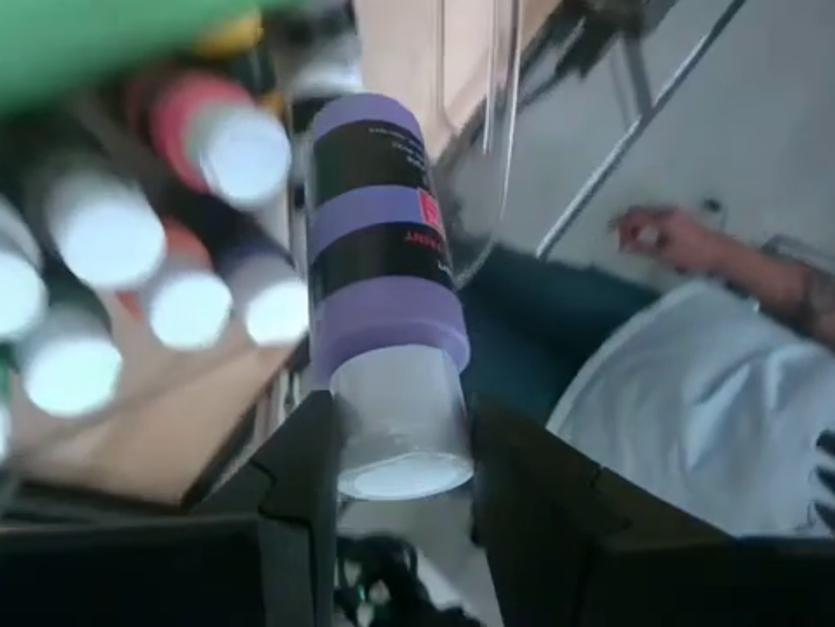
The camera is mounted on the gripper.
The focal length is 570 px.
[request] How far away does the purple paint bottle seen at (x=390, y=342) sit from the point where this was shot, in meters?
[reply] 0.108 meters
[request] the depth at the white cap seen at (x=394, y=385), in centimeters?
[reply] 10.2 centimeters
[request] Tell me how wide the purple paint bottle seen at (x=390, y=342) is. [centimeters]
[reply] 3.0 centimeters
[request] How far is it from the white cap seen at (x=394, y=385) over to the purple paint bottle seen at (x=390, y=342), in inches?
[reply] 0.4 inches
